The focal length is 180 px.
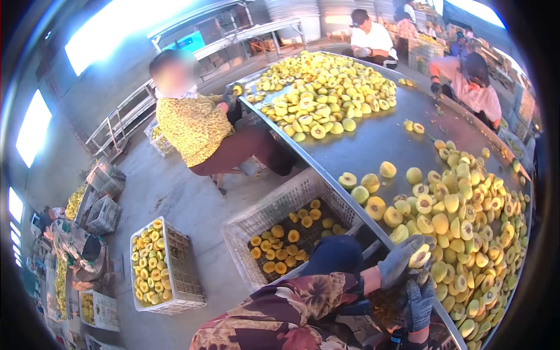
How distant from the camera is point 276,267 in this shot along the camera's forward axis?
2.618 ft

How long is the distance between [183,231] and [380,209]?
1.19m

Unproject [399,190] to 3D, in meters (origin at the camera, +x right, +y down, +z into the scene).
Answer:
(0.430, 0.048, 0.506)

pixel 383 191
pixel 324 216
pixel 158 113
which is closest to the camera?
pixel 383 191

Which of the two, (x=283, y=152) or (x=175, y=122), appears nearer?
(x=175, y=122)

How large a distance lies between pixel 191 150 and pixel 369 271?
926mm

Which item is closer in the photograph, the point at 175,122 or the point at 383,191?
the point at 383,191

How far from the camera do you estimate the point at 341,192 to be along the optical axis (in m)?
0.52

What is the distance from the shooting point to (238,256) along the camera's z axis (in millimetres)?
671

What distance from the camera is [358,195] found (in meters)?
0.49

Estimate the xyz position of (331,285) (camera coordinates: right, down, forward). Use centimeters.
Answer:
(12.0, 22.6, 30.7)

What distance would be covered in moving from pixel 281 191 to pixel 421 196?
1.904 feet

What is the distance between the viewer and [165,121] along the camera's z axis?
0.71 meters

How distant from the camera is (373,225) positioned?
41.3 cm

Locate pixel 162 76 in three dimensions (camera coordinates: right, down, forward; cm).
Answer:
(-52.9, -47.5, 62.7)

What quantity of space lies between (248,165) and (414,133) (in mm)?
1085

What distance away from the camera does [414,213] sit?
42.7 cm

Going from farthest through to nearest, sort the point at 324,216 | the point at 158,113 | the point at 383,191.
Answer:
the point at 324,216 > the point at 158,113 > the point at 383,191

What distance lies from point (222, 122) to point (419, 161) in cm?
91.1

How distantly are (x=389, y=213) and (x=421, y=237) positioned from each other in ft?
0.56

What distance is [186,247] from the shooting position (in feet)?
3.10

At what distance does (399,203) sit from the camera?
448 millimetres

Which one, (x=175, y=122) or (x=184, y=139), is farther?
(x=184, y=139)
